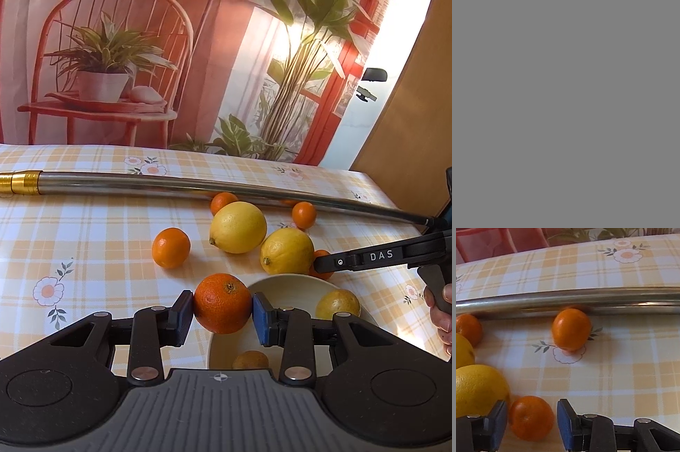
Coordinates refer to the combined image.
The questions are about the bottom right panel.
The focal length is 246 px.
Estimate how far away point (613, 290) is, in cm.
22.0
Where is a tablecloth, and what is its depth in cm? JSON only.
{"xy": [674, 381], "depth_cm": 17.9}
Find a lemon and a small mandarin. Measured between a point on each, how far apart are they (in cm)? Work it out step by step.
Lemon: at (473, 392), depth ~ 18.0 cm
Small mandarin: at (532, 422), depth ~ 17.3 cm
Gap across the image ~ 4.9 cm
Depth gap = 18.0 - 17.3 = 0.7 cm
Distance = sqrt(gap across the image**2 + depth gap**2) = sqrt(4.9**2 + 0.7**2) = 4.9 cm
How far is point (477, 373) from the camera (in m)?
0.188
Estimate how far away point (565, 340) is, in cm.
21.7
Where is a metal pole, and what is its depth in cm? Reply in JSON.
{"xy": [576, 302], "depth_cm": 23.1}
